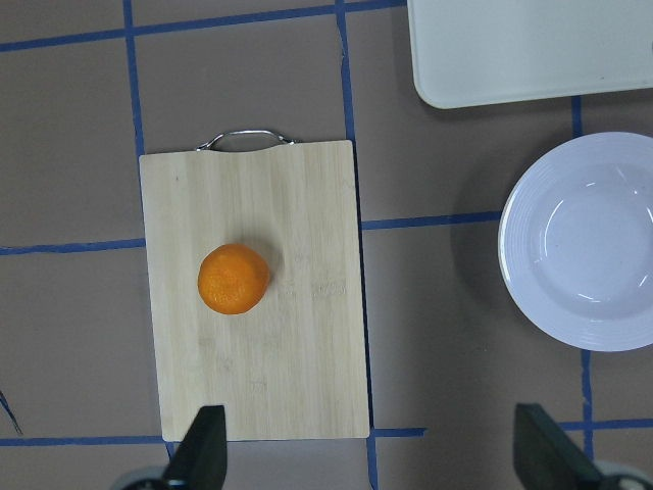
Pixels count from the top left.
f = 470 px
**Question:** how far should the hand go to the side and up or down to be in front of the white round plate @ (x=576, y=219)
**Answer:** 24.9cm to the right, 4.7cm up

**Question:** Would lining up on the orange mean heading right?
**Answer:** no

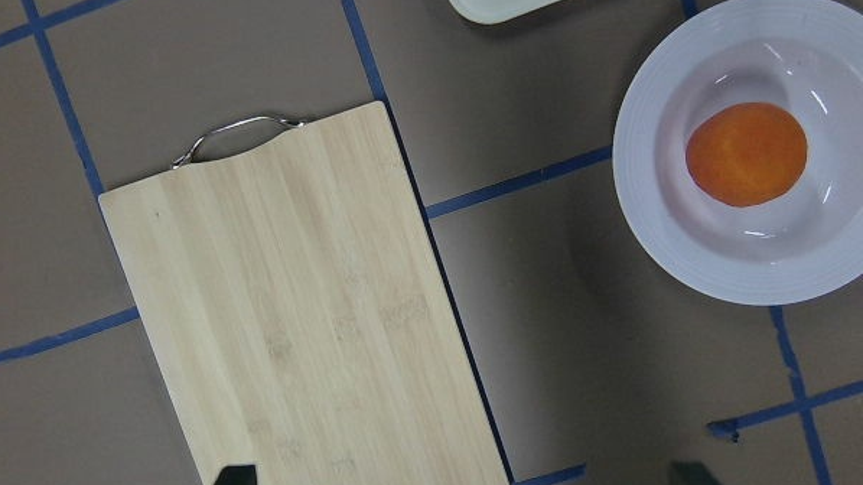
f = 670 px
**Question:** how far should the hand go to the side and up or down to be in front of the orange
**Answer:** 21.5cm to the right, 8.2cm up

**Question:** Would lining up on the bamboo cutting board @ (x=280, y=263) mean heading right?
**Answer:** no

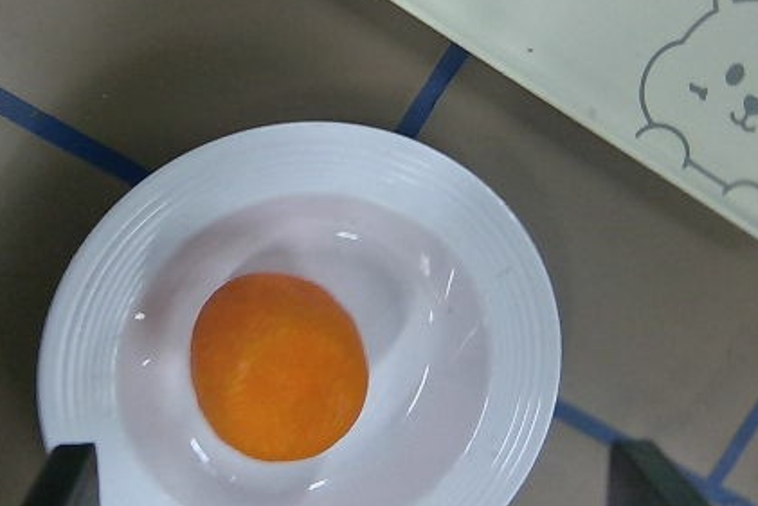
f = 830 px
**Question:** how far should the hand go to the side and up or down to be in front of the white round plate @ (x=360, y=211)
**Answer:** 2.0cm to the right, 1.6cm up

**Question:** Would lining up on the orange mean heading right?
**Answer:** no

